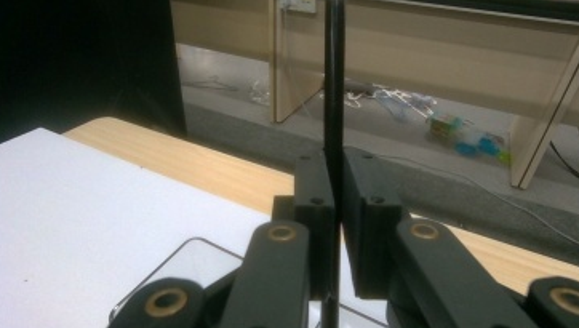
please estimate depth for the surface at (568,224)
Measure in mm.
1330 mm.

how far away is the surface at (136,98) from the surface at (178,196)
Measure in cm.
107.1 cm.

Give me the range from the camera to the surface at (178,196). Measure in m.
0.389 m.

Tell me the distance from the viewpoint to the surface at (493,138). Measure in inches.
69.7 in.

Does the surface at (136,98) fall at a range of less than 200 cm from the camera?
Yes.

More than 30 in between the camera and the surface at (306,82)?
Yes.

